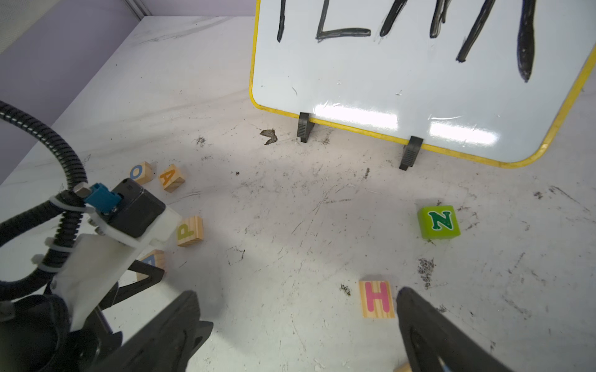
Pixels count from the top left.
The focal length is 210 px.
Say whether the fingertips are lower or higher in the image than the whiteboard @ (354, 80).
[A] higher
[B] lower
B
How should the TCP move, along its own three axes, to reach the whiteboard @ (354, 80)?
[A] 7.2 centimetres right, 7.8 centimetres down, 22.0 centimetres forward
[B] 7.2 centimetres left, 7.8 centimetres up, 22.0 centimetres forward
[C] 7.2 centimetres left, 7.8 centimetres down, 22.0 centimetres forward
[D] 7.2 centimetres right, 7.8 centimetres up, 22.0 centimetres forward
D
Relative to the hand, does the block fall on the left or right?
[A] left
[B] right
A
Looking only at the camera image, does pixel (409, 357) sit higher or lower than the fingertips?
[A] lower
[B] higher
A
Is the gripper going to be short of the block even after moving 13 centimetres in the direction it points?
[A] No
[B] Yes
B
